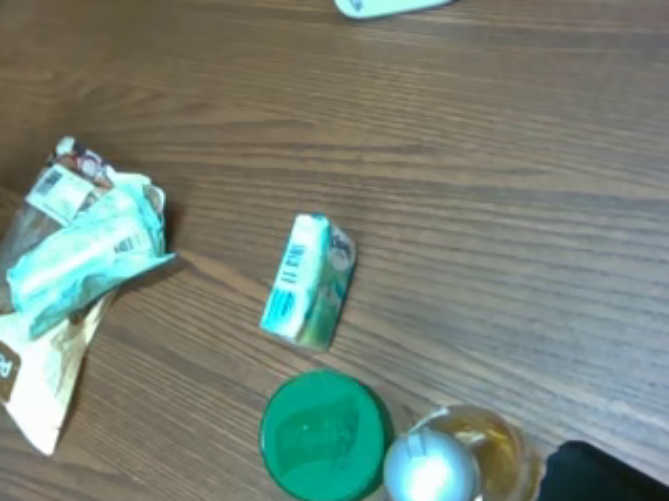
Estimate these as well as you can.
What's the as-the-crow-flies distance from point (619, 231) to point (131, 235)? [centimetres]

approx. 31.2 cm

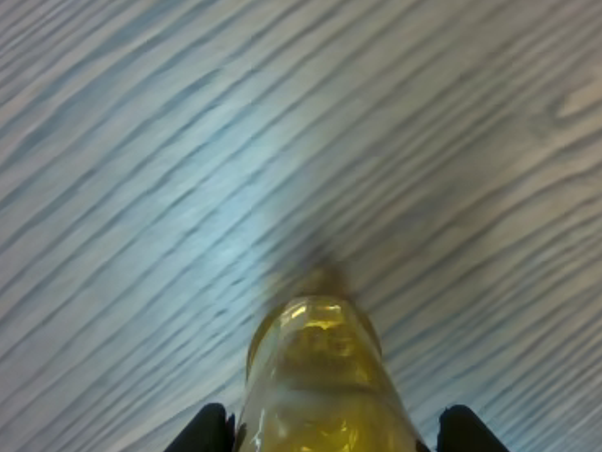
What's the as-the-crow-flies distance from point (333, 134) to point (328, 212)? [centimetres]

approx. 3.0 cm

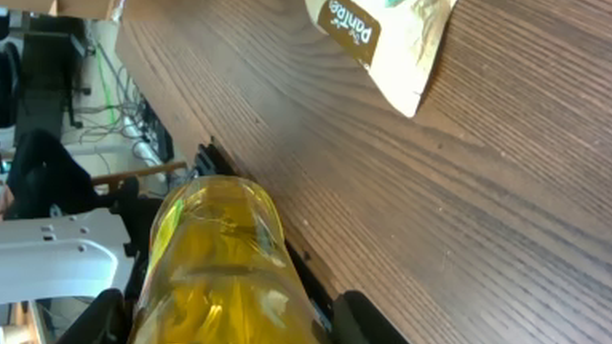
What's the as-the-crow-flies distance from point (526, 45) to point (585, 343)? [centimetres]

approx. 17.8 cm

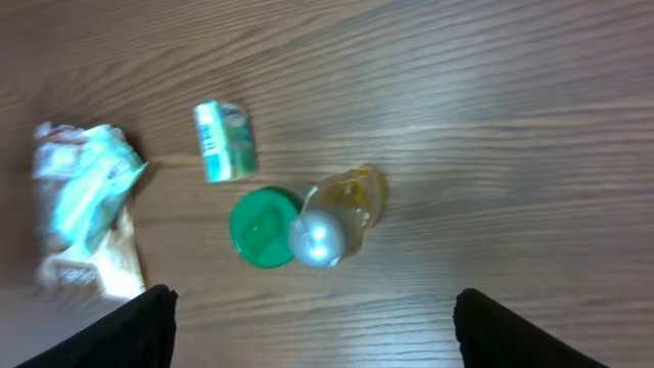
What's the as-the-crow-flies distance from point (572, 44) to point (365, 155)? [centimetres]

approx. 19.5 cm

